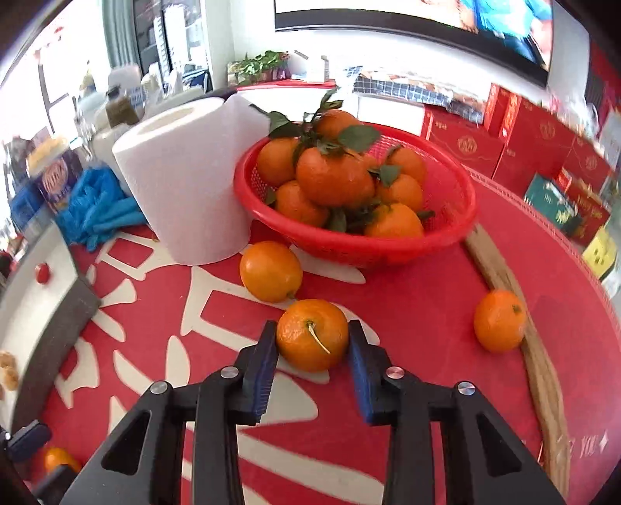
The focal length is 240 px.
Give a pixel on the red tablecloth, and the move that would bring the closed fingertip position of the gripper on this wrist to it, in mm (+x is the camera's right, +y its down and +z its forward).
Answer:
(408, 311), offset (57, -8, 7)

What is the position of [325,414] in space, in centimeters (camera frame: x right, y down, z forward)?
(0.6, 7.4, 10.2)

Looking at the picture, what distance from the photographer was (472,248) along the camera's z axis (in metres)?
0.157

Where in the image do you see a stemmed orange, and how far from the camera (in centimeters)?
[313, 335], 9.9 centimeters

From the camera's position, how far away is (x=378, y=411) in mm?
63

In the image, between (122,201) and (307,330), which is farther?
(122,201)

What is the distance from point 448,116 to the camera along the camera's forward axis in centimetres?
92.5

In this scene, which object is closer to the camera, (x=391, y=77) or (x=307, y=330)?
(x=307, y=330)

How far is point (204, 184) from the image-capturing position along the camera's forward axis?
120 millimetres

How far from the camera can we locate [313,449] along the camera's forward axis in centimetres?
9.0

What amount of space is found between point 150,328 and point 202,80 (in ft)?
6.390

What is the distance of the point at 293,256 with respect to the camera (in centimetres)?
12.9

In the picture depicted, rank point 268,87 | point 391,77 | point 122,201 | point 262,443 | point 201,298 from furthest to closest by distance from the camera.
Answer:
1. point 268,87
2. point 391,77
3. point 122,201
4. point 201,298
5. point 262,443

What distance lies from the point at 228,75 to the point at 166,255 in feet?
6.611

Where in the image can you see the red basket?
[458, 218]

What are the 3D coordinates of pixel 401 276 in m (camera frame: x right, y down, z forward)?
(0.059, 0.008, 0.152)

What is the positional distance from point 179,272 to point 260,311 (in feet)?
0.239

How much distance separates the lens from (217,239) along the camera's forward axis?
15.0 centimetres

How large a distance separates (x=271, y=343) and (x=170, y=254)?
0.384ft

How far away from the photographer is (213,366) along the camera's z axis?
0.383 feet
